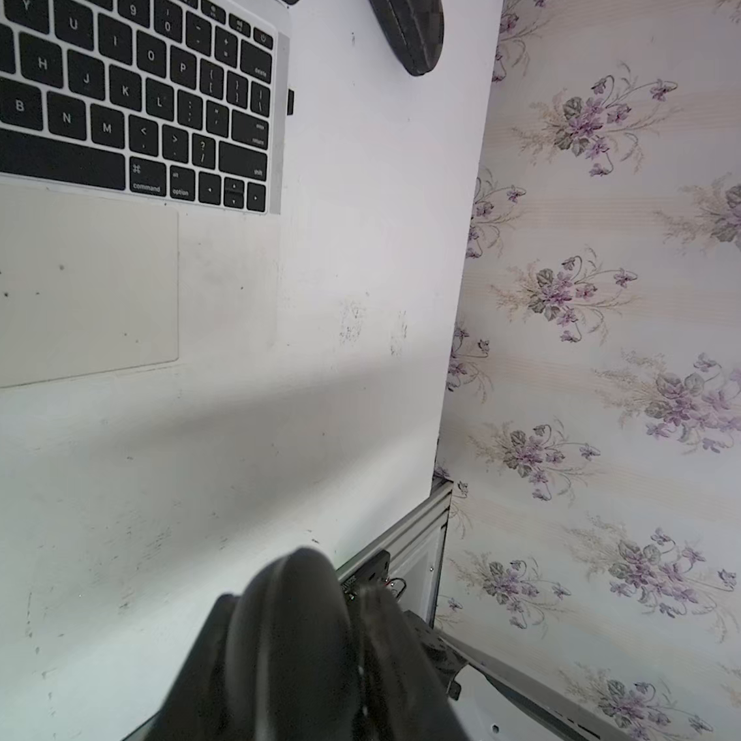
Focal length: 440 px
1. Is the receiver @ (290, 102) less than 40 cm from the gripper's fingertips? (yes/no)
Yes.
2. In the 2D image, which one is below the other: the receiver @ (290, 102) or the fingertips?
The fingertips.
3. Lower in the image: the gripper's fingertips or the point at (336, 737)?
The point at (336, 737).
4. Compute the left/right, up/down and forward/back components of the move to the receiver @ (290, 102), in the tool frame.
Left: 1.4 cm, up: 10.1 cm, forward: 29.1 cm.
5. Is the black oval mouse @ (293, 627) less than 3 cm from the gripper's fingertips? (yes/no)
Yes.
